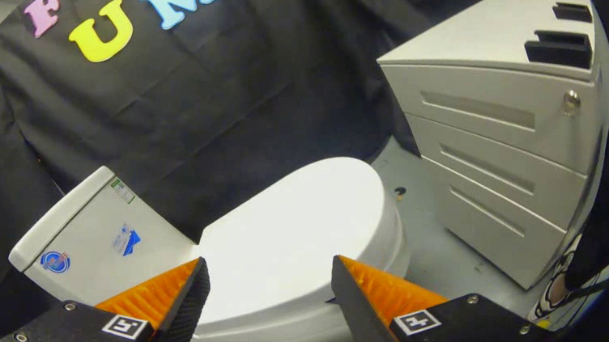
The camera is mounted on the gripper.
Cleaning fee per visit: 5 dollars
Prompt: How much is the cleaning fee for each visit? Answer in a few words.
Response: 5 dollars per visit

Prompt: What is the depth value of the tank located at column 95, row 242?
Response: roughly 30.8cm

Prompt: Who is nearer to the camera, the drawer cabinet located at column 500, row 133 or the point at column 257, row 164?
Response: the drawer cabinet located at column 500, row 133

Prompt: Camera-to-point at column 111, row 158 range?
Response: roughly 94.1cm

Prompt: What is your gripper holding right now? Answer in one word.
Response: Nothing

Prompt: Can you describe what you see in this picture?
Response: A white toilet with its lid closed stands beside a white set of drawers, in front of a dark fabric backdrop with colorful letters, with two gripper fingers with orange pads at the bottom.

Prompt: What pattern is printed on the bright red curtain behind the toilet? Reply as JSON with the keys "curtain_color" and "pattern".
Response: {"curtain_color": "black, not red", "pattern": "none; it is plain apart from colorful letters on it"}

